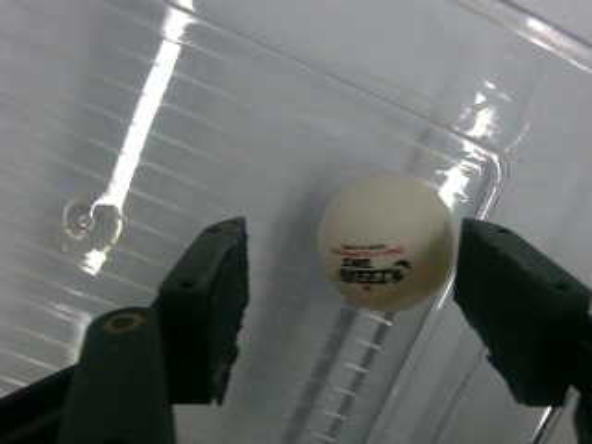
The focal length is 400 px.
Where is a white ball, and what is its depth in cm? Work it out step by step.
Location: (385, 241)
Endpoints: (388, 172), (388, 311)
Apparent size = 311 - 172 = 139 px
True size ≈ 3.6 cm
Depth = focal length × true size / apparent size = 400 × 3.6 / 139 = 10.4 cm
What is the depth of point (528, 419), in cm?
16.7
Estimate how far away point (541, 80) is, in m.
0.142
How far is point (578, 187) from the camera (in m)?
0.150
